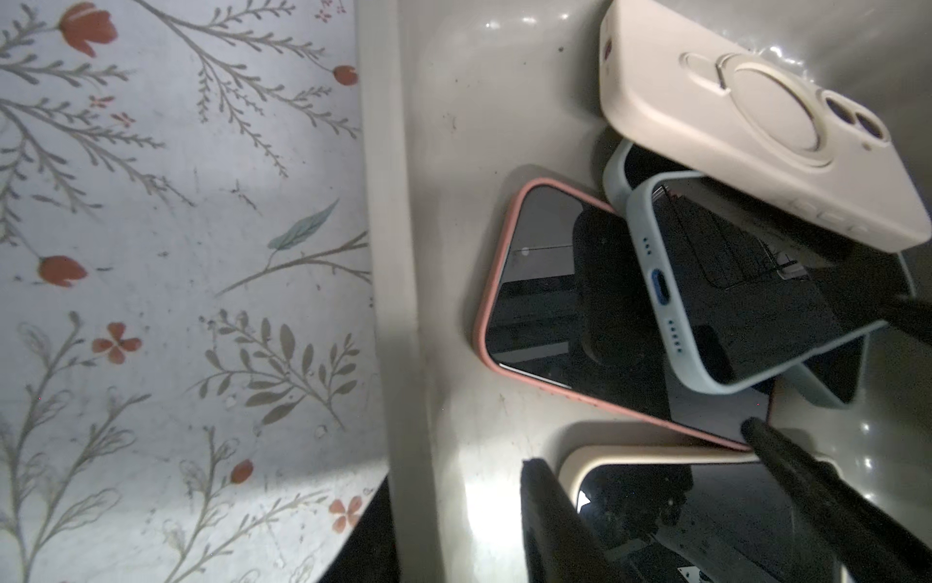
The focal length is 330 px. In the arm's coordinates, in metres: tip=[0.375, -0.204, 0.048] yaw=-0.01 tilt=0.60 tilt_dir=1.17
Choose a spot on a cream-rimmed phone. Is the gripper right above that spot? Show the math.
Cream-rimmed phone: pixel (706, 505)
Where the gripper would land: (447, 441)
Error right in the picture ≈ 0.108 m
Error up in the picture ≈ -0.031 m
Picture right, in the arm's axes = (cos(yaw), sin(yaw)) = (cos(-0.01), sin(-0.01)) = (1.000, -0.010)
Picture up, in the arm's axes = (-sin(yaw), cos(yaw)) = (0.010, 1.000)
Move = error right · picture right + error up · picture up = 0.108 · (1.000, -0.010) + (-0.031) · (0.010, 1.000) = (0.108, -0.032) m
Goal = tip + move = (0.375, -0.204) + (0.108, -0.032) = (0.483, -0.236) m
Length of the move = √(0.108² + (-0.032)²) = 0.113 m
Lined up (within 0.02 m)? 0.113 ≥ 0.02, so no
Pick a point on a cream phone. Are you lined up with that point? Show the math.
Cream phone: pixel (731, 117)
Where the gripper would land: (447, 441)
Error right in the picture ≈ 0.100 m
Error up in the picture ≈ 0.111 m
Picture right, in the arm's axes = (cos(yaw), sin(yaw)) = (cos(-0.01), sin(-0.01)) = (1.000, -0.010)
Picture up, in the arm's axes = (-sin(yaw), cos(yaw)) = (0.010, 1.000)
Move = error right · picture right + error up · picture up = 0.100 · (1.000, -0.010) + 0.111 · (0.010, 1.000) = (0.101, 0.110) m
Goal = tip + move = (0.375, -0.204) + (0.101, 0.110) = (0.476, -0.094) m
Length of the move = √(0.101² + 0.110²) = 0.149 m
Lined up (within 0.02 m)? 0.149 ≥ 0.02, so no
